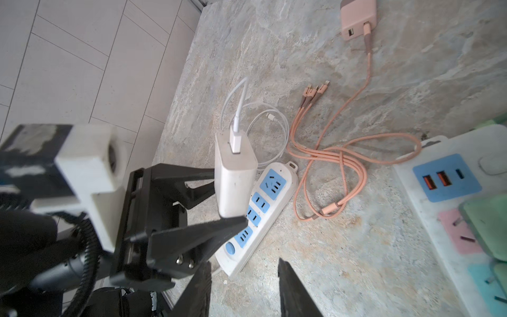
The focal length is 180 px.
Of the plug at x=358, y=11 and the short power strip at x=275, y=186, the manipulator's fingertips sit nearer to the short power strip.
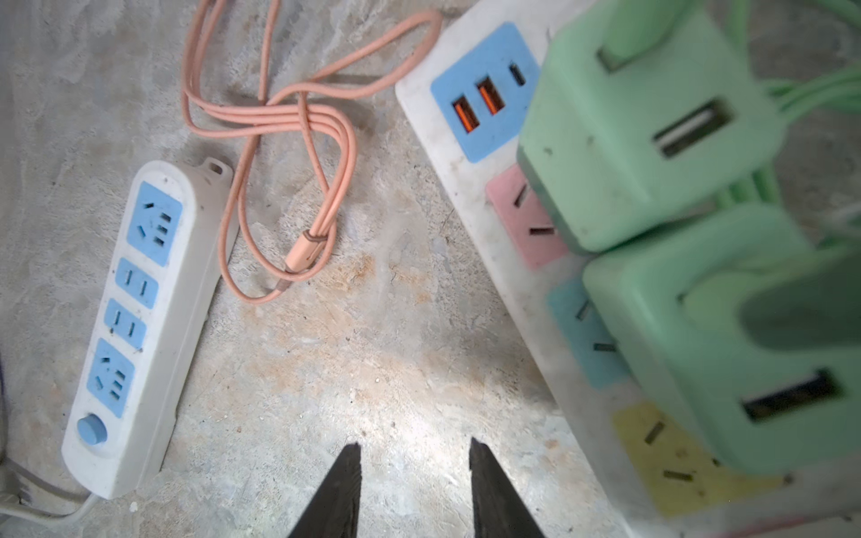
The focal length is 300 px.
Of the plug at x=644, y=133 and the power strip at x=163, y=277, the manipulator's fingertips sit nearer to the plug.
